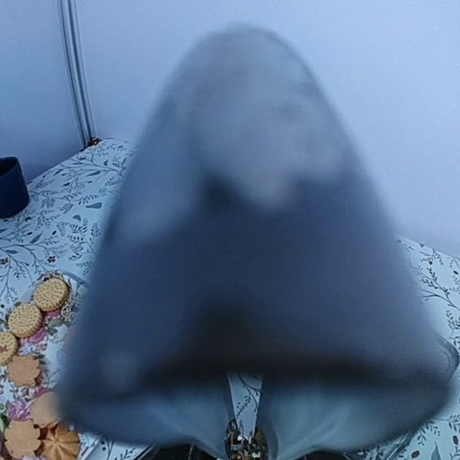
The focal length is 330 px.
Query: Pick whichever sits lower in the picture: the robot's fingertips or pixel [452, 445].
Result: pixel [452, 445]
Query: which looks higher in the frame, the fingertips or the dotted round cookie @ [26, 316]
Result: the dotted round cookie @ [26, 316]
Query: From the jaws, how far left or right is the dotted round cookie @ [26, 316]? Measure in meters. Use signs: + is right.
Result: -0.263
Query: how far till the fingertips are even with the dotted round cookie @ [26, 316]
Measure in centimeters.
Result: 19.0
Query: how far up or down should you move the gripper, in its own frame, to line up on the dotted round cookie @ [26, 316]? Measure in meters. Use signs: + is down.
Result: 0.150
